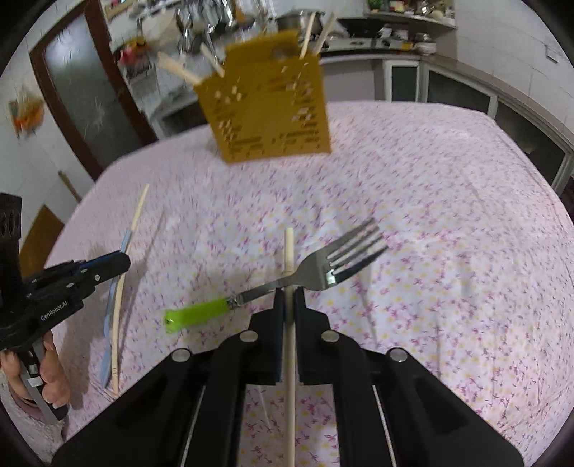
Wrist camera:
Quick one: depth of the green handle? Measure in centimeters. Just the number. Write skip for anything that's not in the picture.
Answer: 16.0
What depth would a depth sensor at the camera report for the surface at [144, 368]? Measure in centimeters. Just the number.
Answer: 14.3
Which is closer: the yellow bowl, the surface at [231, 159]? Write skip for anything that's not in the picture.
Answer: skip
